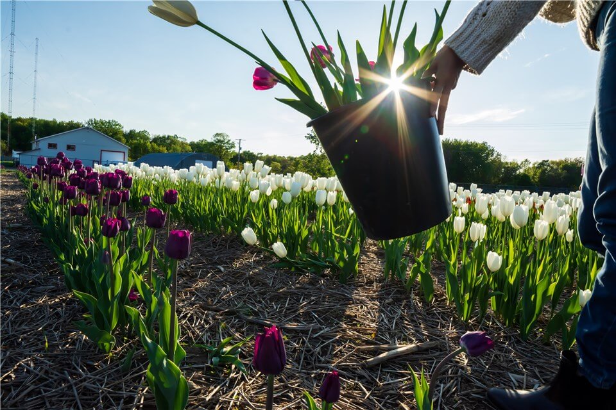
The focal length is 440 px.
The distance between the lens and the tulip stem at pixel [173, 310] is 42.0 in.
